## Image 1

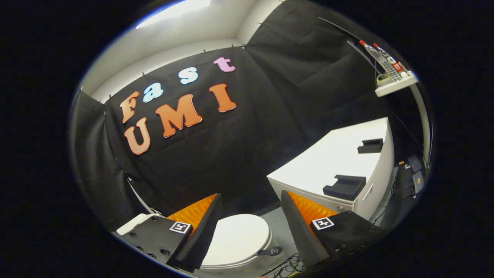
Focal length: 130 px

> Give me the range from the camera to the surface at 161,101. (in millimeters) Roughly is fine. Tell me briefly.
Maybe 971 mm.
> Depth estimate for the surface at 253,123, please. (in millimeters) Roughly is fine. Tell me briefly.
Depth: 1189 mm.
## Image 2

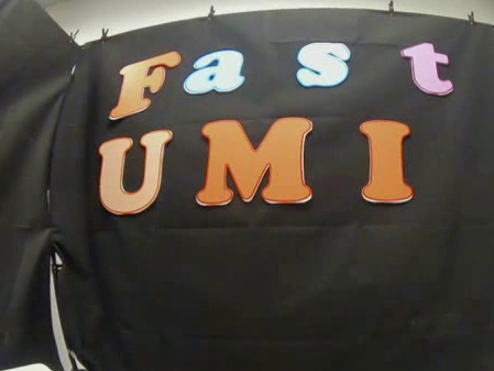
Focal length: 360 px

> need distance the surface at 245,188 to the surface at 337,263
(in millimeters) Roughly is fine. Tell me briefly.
Roughly 429 mm in a straight line.
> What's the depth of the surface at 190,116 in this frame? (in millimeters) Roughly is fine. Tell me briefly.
It's 1429 mm away.
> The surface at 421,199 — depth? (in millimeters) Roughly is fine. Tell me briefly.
1123 mm from the camera.
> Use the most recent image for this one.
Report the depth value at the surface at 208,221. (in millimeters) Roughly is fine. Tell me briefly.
About 1272 mm.
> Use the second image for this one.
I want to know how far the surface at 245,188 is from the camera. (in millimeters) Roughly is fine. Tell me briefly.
Around 1260 mm.
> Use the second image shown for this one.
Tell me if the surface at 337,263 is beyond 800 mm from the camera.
yep
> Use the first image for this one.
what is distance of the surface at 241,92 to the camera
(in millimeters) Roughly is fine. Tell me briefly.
Looks like 1171 mm.
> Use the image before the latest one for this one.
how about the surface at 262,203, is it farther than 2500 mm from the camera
nope
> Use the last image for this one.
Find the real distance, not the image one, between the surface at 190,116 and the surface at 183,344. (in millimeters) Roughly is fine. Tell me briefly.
Around 986 mm, point to point.
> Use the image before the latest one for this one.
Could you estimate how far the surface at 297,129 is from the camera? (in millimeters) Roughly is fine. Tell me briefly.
Somewhere near 1261 mm.
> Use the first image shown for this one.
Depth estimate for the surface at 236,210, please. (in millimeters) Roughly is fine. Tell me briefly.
1192 mm or so.
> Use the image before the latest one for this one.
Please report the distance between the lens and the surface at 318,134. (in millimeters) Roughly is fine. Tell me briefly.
1138 mm.
